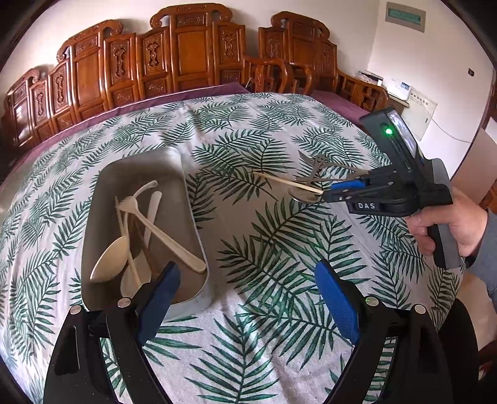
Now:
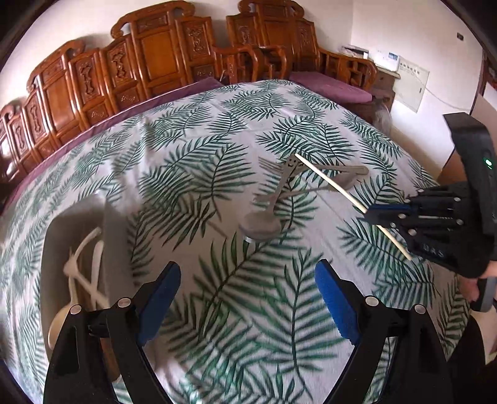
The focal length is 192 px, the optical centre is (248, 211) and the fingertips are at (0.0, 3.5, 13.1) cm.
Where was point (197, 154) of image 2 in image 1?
[245, 141]
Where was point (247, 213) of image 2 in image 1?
[290, 187]
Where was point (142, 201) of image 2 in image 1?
[199, 167]
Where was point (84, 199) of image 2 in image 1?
[146, 153]
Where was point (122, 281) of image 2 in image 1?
[189, 222]
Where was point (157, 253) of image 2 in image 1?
[218, 204]
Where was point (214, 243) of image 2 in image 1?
[267, 202]
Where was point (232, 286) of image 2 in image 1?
[283, 232]
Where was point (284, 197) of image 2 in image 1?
[316, 181]
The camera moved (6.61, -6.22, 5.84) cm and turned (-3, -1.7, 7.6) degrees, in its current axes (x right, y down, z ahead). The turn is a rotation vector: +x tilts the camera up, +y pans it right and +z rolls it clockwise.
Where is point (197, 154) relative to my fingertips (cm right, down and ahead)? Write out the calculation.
In image 1: (245, 141)
Lens distortion: small
Corrected for the turn = (245, 141) rotated by (3, 1.7, -7.6) degrees = (241, 130)
Disparity in x = 241 - 197 = 44 px
Pixels from centre = 241 - 248 = -7 px
Depth = (focal length × move right - pixels from centre × move ahead) / disparity = (192 × 6.61 - (-7) × 5.84) / 44 = (1269.12 - (-40.88)) / 44 = 1310 / 44 = 29.8 cm
Right of the camera ≈ -8.4 cm
Down from the camera ≈ -9.5 cm
From the fingertips = (right, down, depth) - fingertips = (-8.4, -9.5, 29.8) - (0.0, 3.5, 13.1) = (-8.4, -13.0, 16.7) cm
Between the fingers? no
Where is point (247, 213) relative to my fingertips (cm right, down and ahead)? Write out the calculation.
In image 1: (290, 187)
Lens distortion: small
Corrected for the turn = (290, 187) rotated by (3, 1.7, -7.6) degrees = (292, 171)
Disparity in x = 292 - 247 = 45 px
Pixels from centre = 292 - 248 = 44 px
Depth = (focal length × move right - pixels from centre × move ahead) / disparity = (192 × 6.61 - 44 × 5.84) / 45 = (1269.12 - 256.96) / 45 = 1012.16 / 45 = 22.5 cm
Right of the camera = (x - centre x) × depth / focal length = (247 - 248) × 22.5 / 192 = -0.1 cm
Down from the camera = (y - centre y) × depth / focal length = (213 - 211) × 22.5 / 192 = 0.2 cm
From the fingertips = (right, down, depth) - fingertips = (-0.1, 0.2, 22.5) - (0.0, 3.5, 13.1) = (-0.1, -3.3, 9.4) cm
Between the fingers? no
